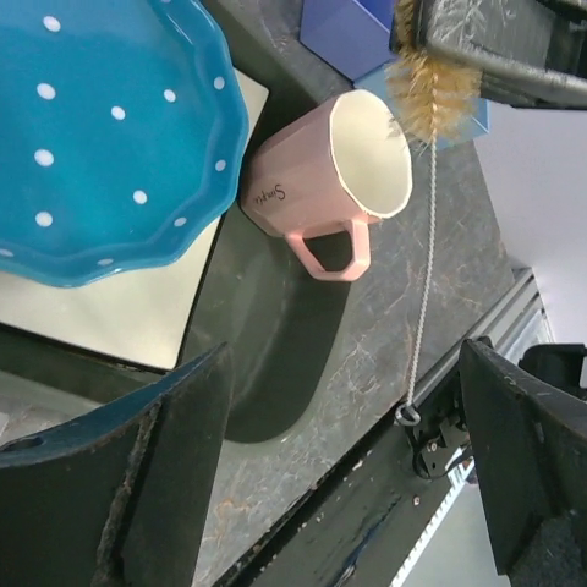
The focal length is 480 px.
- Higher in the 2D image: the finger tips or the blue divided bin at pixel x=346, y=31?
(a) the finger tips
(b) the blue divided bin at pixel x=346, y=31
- b
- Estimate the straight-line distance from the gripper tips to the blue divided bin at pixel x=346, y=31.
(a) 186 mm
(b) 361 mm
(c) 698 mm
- b
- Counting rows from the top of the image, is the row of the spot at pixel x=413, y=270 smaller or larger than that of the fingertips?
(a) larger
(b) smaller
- b
